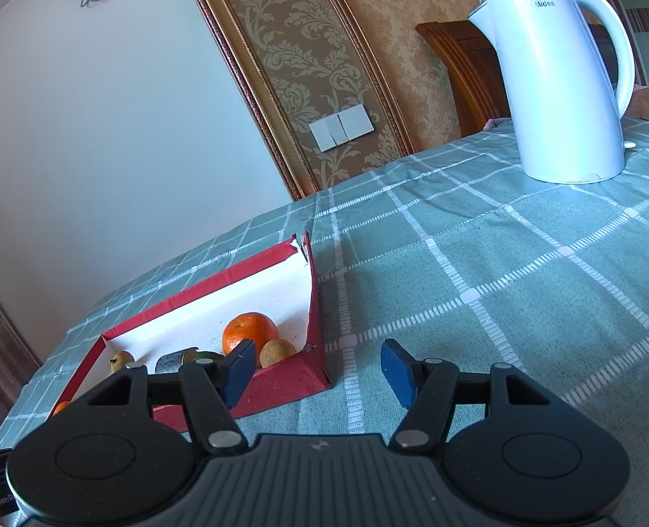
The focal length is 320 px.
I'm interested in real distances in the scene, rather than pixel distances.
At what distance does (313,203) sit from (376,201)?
180 mm

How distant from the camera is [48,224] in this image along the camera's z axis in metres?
0.779

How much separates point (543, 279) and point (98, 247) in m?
1.118

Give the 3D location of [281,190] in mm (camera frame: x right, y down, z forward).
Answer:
(-127, -214, 913)

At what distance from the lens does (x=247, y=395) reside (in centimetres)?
18.0

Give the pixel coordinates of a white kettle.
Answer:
(566, 84)

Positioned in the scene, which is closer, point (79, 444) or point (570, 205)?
point (79, 444)

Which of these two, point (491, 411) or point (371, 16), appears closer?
point (491, 411)

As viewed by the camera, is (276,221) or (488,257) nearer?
(488,257)

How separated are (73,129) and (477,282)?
113.7 centimetres

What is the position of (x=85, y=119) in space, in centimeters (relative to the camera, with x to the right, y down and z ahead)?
(-75.2, -46.1, 72.0)

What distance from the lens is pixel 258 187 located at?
0.902 meters

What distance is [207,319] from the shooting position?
337 millimetres

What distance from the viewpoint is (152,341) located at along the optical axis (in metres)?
0.347

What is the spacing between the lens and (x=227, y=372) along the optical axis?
0.310ft

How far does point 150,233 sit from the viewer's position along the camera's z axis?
883mm

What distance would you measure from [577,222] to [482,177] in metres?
0.187

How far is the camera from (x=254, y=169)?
88.1 cm
